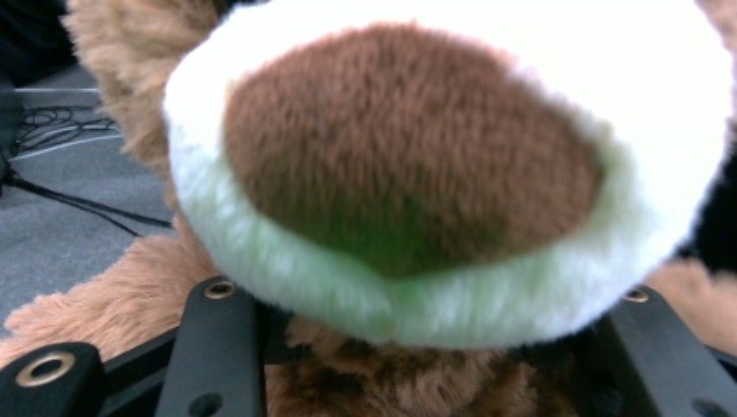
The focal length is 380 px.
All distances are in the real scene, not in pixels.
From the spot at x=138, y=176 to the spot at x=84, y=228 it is 0.33 m.
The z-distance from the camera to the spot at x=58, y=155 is 1.57 m.
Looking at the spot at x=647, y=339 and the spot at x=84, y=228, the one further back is the spot at x=84, y=228.
